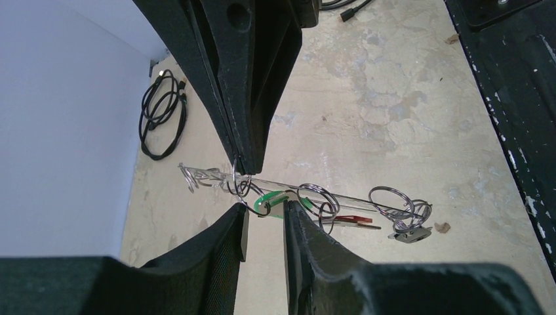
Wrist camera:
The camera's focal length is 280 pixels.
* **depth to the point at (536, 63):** 282 mm
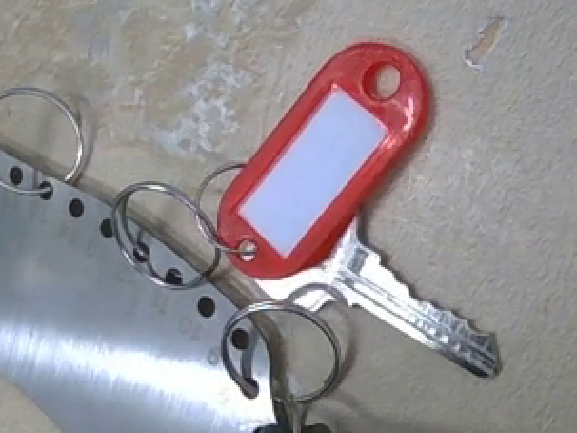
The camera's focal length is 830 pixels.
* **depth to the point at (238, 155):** 165 mm
